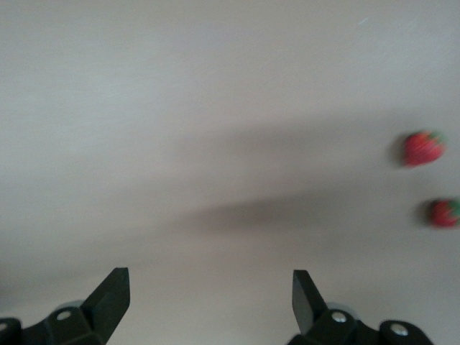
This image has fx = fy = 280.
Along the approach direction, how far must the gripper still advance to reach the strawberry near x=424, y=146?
0.107 m
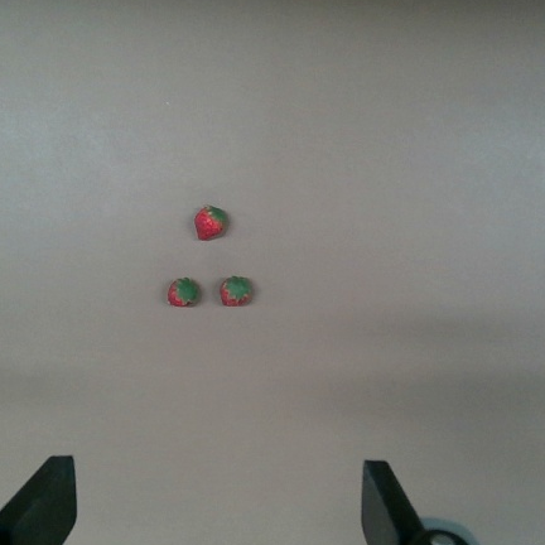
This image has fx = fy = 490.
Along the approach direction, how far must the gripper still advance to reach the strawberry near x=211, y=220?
0.365 m
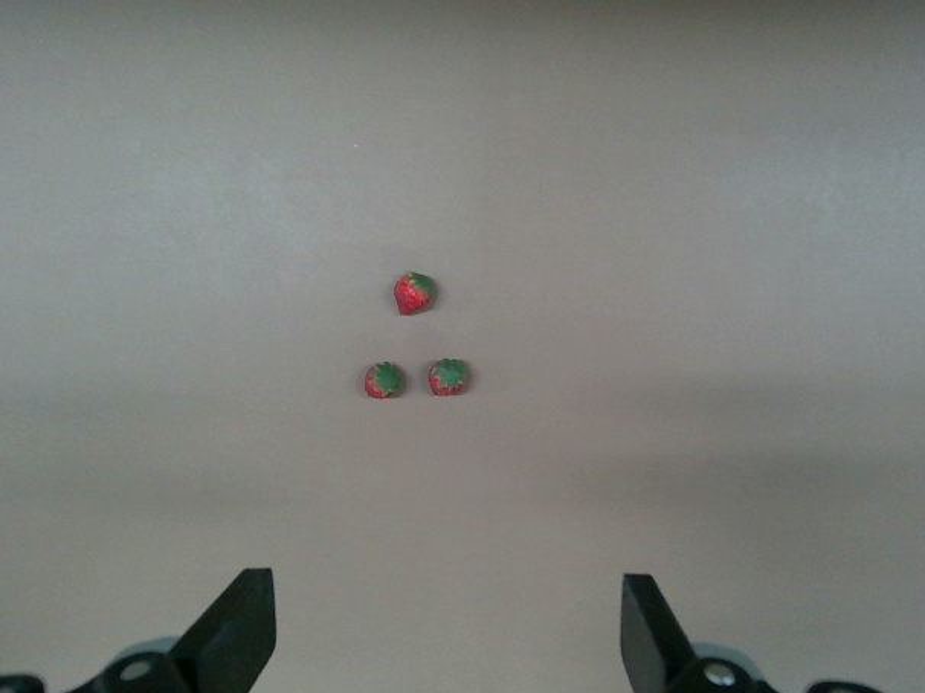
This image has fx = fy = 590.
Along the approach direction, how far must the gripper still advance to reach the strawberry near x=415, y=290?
0.350 m
